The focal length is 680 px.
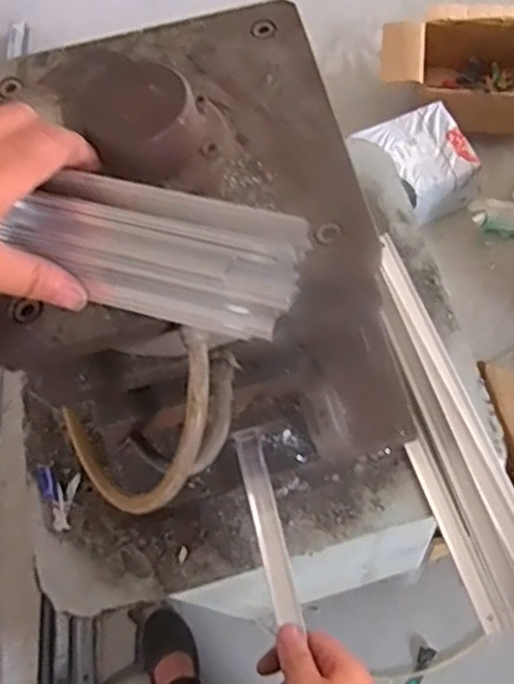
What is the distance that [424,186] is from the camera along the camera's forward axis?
1565 millimetres

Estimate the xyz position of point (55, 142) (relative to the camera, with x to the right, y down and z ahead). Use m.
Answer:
(-0.098, -0.099, 0.354)

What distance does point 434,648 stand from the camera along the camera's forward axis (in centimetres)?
129.6

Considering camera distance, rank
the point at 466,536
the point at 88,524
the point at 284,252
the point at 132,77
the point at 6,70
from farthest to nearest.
the point at 88,524
the point at 466,536
the point at 6,70
the point at 132,77
the point at 284,252

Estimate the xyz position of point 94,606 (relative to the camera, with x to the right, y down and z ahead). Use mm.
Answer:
(-133, 220, 592)

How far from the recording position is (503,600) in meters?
0.53

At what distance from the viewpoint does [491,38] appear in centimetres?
178.1

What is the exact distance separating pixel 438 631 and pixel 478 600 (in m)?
0.86

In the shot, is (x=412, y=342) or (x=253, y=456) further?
(x=412, y=342)

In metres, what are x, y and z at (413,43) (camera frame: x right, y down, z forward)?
(0.403, -0.770, 1.719)

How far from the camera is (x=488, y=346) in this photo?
153.4 cm

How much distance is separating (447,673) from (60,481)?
1032 millimetres

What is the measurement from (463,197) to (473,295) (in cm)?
25.9

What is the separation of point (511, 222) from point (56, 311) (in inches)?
58.66

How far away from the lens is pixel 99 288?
0.39 metres

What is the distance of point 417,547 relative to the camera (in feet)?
3.40

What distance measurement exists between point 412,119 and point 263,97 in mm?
1320

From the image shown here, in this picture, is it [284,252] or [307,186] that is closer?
[284,252]

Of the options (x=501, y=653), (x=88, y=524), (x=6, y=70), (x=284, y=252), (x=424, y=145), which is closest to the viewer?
(x=284, y=252)

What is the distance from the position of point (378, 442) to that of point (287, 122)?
0.27 meters

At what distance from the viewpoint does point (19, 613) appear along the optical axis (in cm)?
145.3

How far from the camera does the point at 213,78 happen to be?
44.7 centimetres

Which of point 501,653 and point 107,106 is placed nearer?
point 107,106
